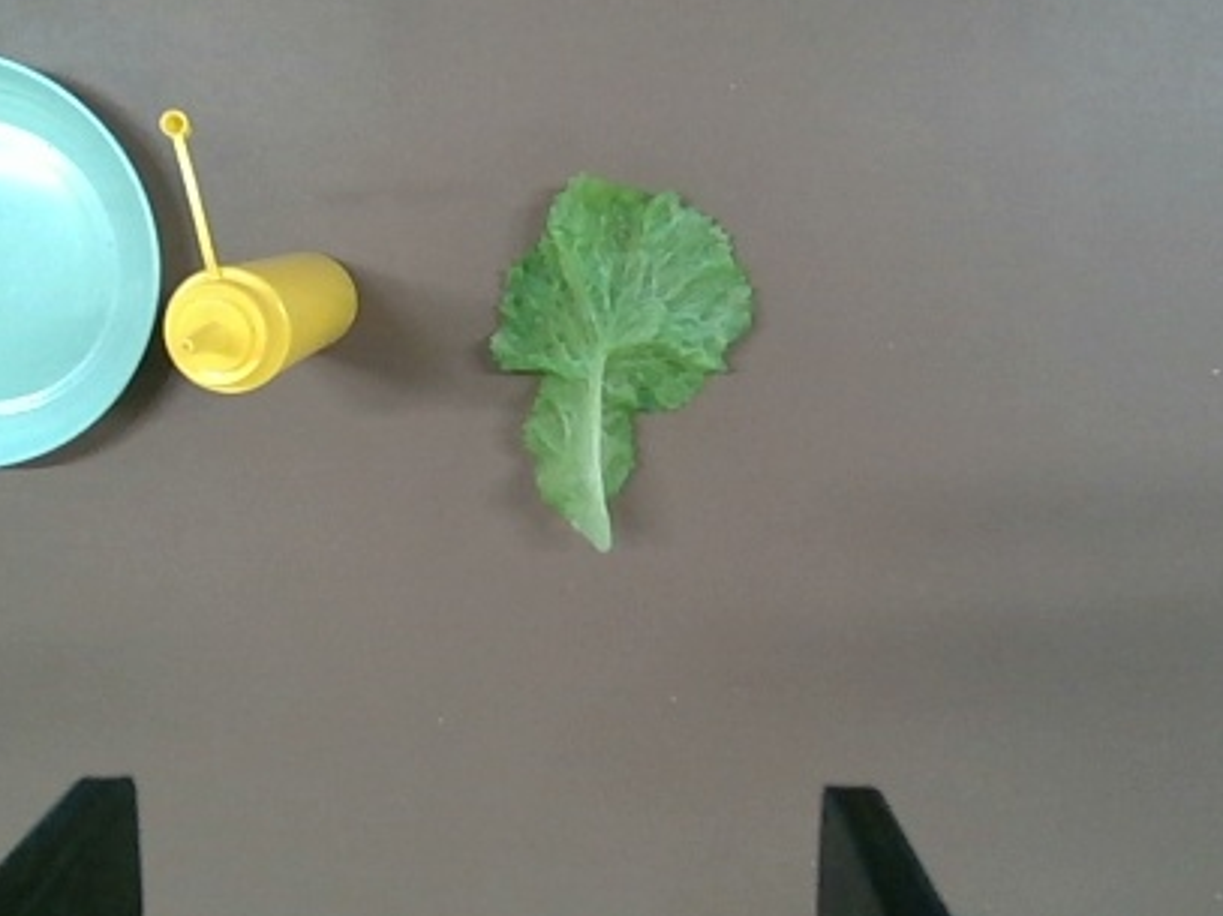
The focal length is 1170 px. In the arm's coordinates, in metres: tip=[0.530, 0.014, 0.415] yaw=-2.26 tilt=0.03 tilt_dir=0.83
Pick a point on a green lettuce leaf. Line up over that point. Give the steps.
Green lettuce leaf: pixel (629, 307)
Where the gripper would land: (557, 419)
Gap right in the image ≈ 0.035 m
Gap up in the image ≈ 0.053 m
Image right, in the arm's axes = (cos(yaw), sin(yaw)) = (cos(-2.26), sin(-2.26)) = (-0.636, -0.772)
Image up, in the arm's axes = (-sin(yaw), cos(yaw)) = (0.772, -0.636)
Move = gap right × image right + gap up × image up = 0.035 × (-0.636, -0.772) + 0.053 × (0.772, -0.636) = (0.019, -0.061) m
Target = tip + move = (0.530, 0.014) + (0.019, -0.061) = (0.549, -0.047) m
Length of the move = √(0.019² + (-0.061)²) = 0.064 m
Already lined up (within 0.02 m)? 0.064 ≥ 0.02, so no
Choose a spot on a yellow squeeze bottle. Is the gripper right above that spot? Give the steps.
Yellow squeeze bottle: pixel (241, 322)
Where the gripper would land: (557, 419)
Gap right in the image ≈ -0.110 m
Gap up in the image ≈ 0.055 m
Image right, in the arm's axes = (cos(yaw), sin(yaw)) = (cos(-2.26), sin(-2.26)) = (-0.636, -0.772)
Image up, in the arm's axes = (-sin(yaw), cos(yaw)) = (0.772, -0.636)
Move = gap right × image right + gap up × image up = -0.110 × (-0.636, -0.772) + 0.055 × (0.772, -0.636) = (0.112, 0.050) m
Target = tip + move = (0.530, 0.014) + (0.112, 0.050) = (0.642, 0.064) m
Length of the move = √(0.112² + 0.050²) = 0.123 m
Lined up (within 0.02 m)? 0.123 ≥ 0.02, so no
